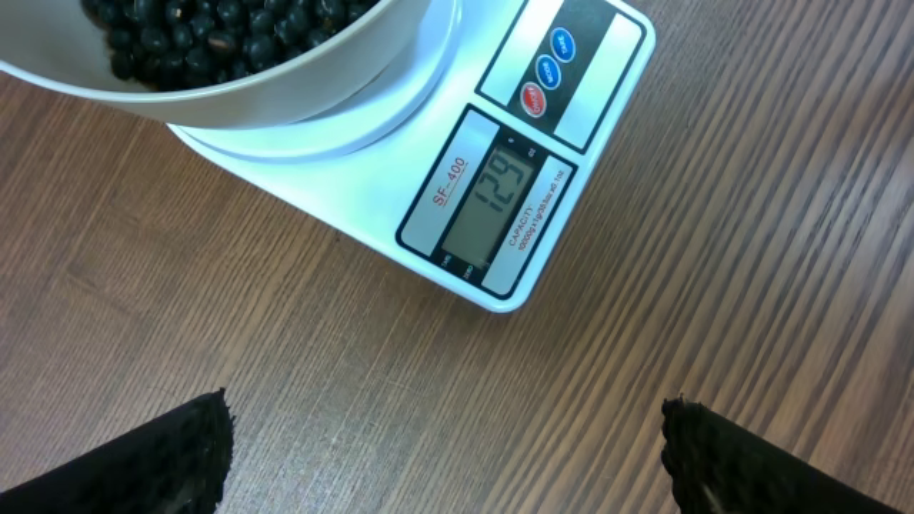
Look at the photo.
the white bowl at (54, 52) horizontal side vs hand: left
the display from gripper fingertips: 12 centimeters
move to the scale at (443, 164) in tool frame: 1 centimeter left / 2 centimeters up / 12 centimeters forward
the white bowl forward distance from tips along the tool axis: 9 centimeters
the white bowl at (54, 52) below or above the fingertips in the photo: above
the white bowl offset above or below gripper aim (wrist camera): 7 centimeters up
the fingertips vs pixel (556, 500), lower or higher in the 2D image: higher
